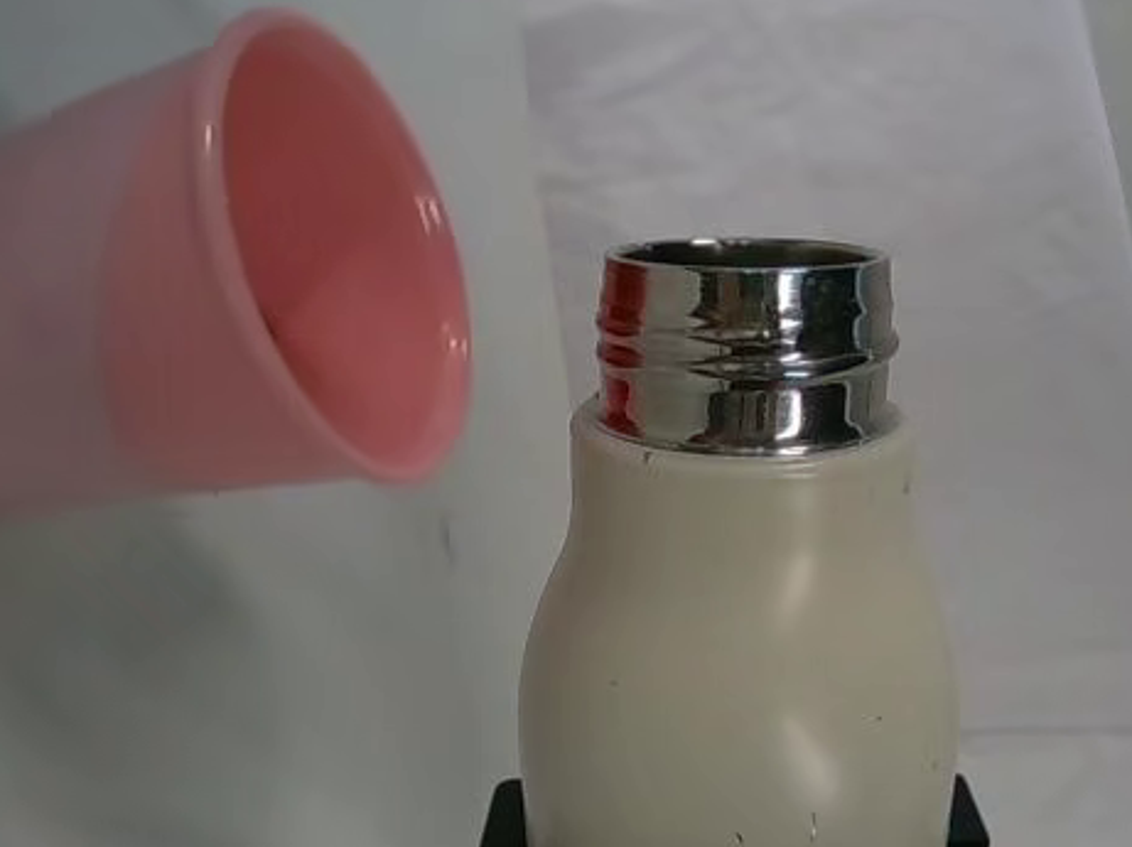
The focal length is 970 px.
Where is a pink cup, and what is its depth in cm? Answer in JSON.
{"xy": [185, 283], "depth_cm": 10.9}
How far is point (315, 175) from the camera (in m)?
0.158
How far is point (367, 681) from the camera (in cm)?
27.3
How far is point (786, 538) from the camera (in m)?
0.126
